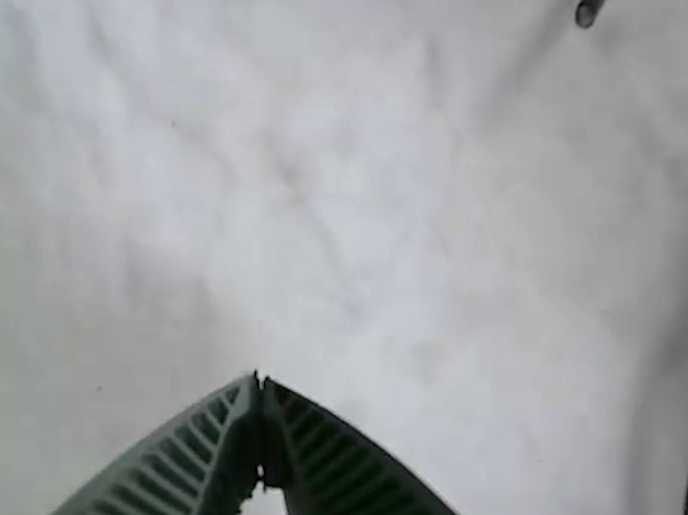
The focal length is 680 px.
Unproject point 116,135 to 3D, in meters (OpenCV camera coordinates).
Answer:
(-0.053, -0.028, 0.155)

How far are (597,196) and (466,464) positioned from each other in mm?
63

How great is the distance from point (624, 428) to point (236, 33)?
119 mm

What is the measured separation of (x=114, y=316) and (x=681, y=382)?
0.124 m

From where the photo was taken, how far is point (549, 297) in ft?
0.476

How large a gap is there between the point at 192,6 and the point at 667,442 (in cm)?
13.8

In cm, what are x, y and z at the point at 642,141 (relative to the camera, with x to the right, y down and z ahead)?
(6.0, -2.3, 14.2)

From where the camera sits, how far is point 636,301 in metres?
0.143

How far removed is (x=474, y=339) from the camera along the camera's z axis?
147 millimetres

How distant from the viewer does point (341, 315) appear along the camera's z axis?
15.0 cm

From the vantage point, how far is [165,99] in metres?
0.153

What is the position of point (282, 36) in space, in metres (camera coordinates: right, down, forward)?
(-0.014, -0.049, 0.150)

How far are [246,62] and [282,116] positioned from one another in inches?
0.57

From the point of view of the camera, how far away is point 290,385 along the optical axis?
152 mm

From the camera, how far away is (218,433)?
103mm

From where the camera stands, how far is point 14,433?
0.523ft

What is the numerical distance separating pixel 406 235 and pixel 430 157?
0.68 inches

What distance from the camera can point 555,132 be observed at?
0.144 meters
